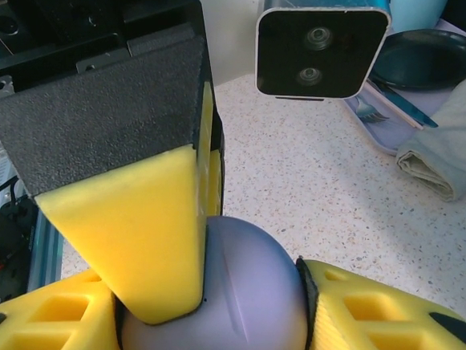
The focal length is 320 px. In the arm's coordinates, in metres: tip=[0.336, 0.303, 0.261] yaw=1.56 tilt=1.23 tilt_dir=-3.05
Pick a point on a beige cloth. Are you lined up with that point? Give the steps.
Beige cloth: pixel (432, 156)
Where the gripper would land if lowered straight down: (215, 279)
Offset right in the image: about 0.191 m
Offset up in the image: about 0.199 m
Image right, in the arm's axes = (cos(yaw), sin(yaw)) = (cos(1.56), sin(1.56)) = (0.011, 1.000)
Image up, in the arm's axes = (-sin(yaw), cos(yaw)) = (-1.000, 0.011)
Move = offset right * image right + offset up * image up = 0.191 * (0.011, 1.000) + 0.199 * (-1.000, 0.011) = (-0.197, 0.193) m
New position = tip + move = (0.336, 0.303) + (-0.197, 0.193) = (0.139, 0.496) m
Distance to move = sqrt((-0.197)^2 + 0.193^2) = 0.276 m
Lined up (within 0.02 m)? 0.276 >= 0.02, so no
